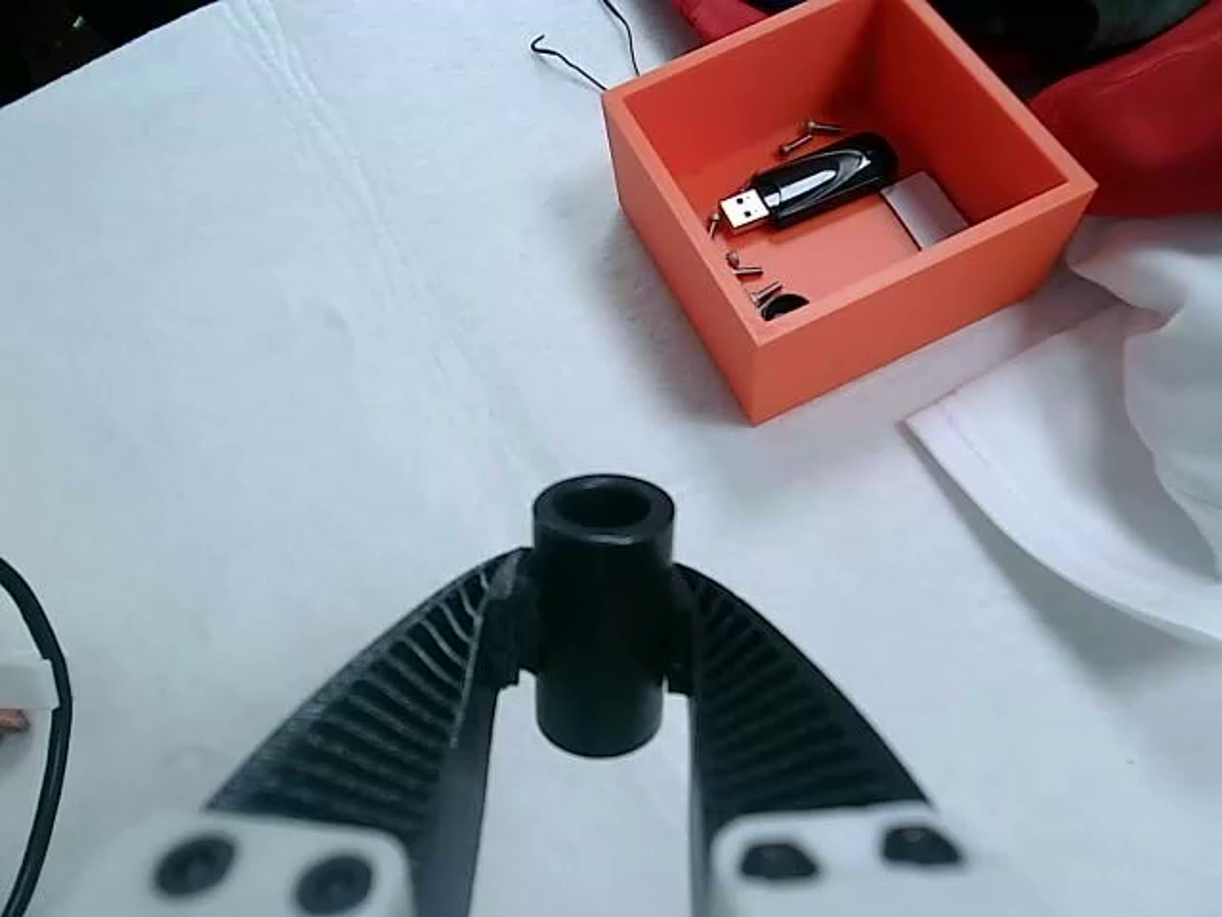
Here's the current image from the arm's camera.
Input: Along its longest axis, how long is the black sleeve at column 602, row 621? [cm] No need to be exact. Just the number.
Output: 5
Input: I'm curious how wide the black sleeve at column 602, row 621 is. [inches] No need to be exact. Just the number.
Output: 1
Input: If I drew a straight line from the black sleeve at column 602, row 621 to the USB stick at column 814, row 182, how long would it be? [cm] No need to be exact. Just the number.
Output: 20
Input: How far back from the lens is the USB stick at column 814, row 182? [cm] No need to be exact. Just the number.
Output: 28
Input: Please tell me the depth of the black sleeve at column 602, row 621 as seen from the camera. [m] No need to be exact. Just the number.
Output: 0.13
